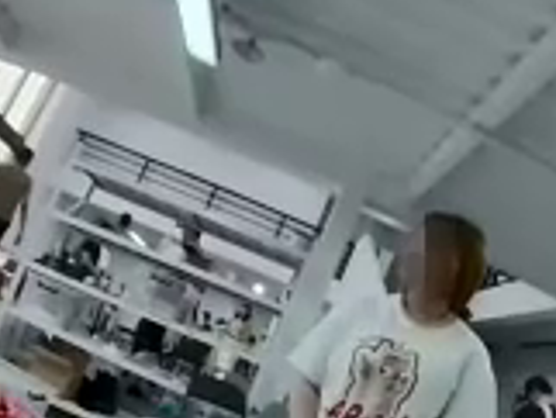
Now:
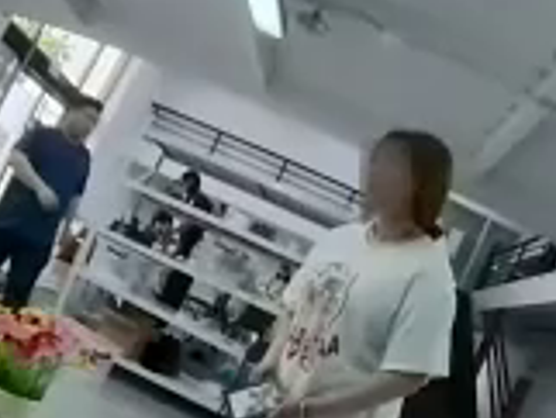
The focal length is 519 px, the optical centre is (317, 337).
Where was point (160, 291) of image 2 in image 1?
[93, 326]
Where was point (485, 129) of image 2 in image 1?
[420, 155]
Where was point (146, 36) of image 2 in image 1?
[74, 63]
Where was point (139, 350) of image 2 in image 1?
[74, 389]
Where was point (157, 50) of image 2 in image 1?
[85, 77]
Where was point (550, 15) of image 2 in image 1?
[486, 43]
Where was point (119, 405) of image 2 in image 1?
out of view
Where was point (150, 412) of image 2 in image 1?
out of view
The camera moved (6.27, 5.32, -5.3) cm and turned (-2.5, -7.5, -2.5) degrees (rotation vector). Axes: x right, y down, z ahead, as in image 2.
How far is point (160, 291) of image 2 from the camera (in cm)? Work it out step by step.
In image 1: (93, 326)
Lens distortion: too large to triangulate
Estimated depth: about 388.7 cm
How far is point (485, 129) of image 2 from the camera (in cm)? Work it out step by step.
In image 1: (420, 155)
Lens distortion: too large to triangulate
Estimated depth: about 359.8 cm
